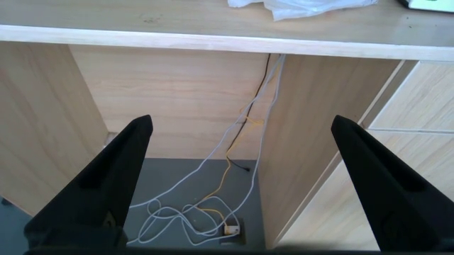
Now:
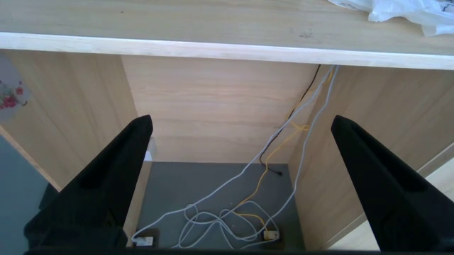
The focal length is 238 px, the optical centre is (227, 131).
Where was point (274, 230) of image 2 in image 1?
[235, 225]
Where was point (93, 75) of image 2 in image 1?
[29, 68]
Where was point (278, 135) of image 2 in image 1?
[240, 130]
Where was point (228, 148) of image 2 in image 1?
[193, 143]
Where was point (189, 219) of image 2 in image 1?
[151, 213]
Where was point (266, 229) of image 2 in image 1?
[225, 224]
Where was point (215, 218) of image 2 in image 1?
[177, 213]
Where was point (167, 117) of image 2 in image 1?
[127, 113]
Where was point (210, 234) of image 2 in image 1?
[170, 229]
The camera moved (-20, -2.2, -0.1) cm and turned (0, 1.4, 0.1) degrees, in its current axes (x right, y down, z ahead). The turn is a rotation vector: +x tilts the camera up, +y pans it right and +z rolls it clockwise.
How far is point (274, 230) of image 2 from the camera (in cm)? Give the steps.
Same point in image 1: (235, 225)
Lens distortion: small
Without the rotation = (235, 225) rotated by (0, -1.4, -0.1) degrees = (229, 225)
Disparity in x = 229 - 274 = -45 px
Pixels from centre = 229 - 227 = 2 px
Depth = (focal length * move right - pixels from centre * move ahead) / disparity = (238 * (-20) - 2 * (-0.1)) / (-45) = (-4760 - (-0.2)) / (-45) = -4759.8 / (-45) = 105.8 cm
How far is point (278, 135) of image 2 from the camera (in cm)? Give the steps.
Same point in image 1: (240, 130)
Lens distortion: small
Without the rotation = (240, 130) rotated by (0, -1.4, -0.1) degrees = (234, 130)
Disparity in x = 234 - 278 = -44 px
Pixels from centre = 234 - 227 = 7 px
Depth = (focal length * move right - pixels from centre * move ahead) / disparity = (238 * (-20) - 7 * (-0.1)) / (-44) = (-4760 - (-0.7)) / (-44) = -4759.3 / (-44) = 108.2 cm
